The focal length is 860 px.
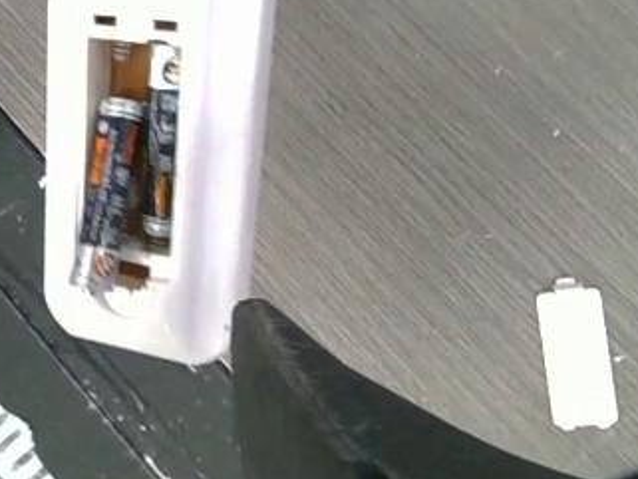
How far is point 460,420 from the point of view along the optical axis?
395 mm

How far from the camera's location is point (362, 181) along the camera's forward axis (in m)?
0.391

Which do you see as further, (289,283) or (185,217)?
(289,283)

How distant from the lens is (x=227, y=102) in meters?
0.173

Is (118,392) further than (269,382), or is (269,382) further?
(118,392)

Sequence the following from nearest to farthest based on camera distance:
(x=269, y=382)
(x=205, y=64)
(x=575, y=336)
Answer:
1. (x=269, y=382)
2. (x=205, y=64)
3. (x=575, y=336)

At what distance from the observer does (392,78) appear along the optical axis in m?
0.386

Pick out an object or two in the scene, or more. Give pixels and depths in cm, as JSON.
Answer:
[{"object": "remote", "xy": [231, 74], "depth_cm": 17.1}]

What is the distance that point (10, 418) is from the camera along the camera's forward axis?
1.353ft

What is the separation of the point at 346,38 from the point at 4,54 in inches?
6.51

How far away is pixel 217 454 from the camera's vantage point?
40.6cm

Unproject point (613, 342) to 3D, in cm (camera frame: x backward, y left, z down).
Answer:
(-38.6, -11.5, 4.2)

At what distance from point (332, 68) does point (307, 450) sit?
1.018ft

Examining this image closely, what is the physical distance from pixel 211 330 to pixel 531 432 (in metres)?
0.237

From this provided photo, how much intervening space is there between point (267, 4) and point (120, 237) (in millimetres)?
58

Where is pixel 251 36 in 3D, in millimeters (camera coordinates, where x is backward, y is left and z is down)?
(-170, 14, -40)

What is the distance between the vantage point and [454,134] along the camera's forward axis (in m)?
0.385

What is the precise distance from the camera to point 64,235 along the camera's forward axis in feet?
0.607
